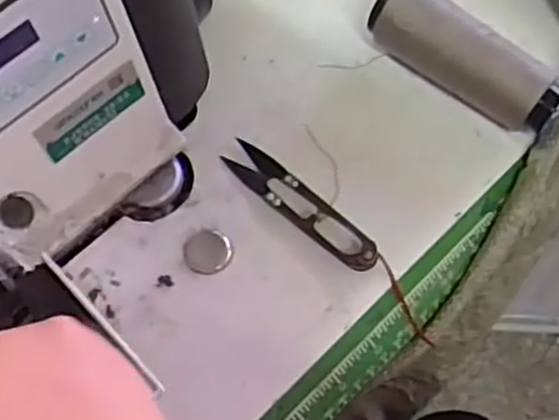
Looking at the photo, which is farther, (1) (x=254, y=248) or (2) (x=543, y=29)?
(2) (x=543, y=29)

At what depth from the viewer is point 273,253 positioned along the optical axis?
37.8 cm

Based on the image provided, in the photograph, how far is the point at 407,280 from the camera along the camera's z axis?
1.238 feet

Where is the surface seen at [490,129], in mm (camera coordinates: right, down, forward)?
(116, -44, 402)

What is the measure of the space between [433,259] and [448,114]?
0.08 meters

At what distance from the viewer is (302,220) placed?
38.3 centimetres

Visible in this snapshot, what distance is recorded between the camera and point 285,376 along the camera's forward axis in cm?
35.7

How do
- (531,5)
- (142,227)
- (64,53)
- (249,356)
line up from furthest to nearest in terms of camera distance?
1. (531,5)
2. (142,227)
3. (249,356)
4. (64,53)

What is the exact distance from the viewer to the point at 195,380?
35.6cm

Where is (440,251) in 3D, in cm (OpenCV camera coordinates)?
(8.5, 2.2, 38.6)

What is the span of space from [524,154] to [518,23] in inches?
3.33

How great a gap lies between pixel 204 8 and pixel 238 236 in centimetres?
12.0

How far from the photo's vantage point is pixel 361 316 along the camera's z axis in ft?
1.21

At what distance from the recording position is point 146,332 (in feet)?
1.21

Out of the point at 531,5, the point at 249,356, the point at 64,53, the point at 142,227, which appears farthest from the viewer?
the point at 531,5

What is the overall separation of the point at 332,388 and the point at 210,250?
0.308ft

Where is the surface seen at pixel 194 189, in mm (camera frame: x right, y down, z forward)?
(-46, -11, 400)

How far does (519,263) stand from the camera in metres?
0.61

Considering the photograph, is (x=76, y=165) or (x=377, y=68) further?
(x=377, y=68)

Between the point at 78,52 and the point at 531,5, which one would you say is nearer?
the point at 78,52

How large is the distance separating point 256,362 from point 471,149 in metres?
0.16

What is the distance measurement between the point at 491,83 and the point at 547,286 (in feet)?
2.46

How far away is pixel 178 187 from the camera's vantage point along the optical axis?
1.314ft
